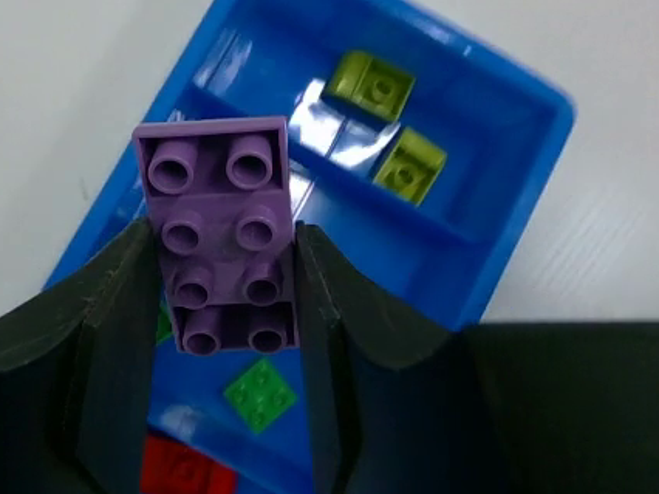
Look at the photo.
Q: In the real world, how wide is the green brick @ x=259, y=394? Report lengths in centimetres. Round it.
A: 3 cm
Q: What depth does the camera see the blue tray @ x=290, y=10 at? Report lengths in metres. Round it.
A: 0.38 m
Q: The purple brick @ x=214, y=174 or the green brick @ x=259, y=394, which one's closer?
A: the purple brick
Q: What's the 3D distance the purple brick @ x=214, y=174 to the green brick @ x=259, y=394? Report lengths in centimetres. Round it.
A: 25 cm
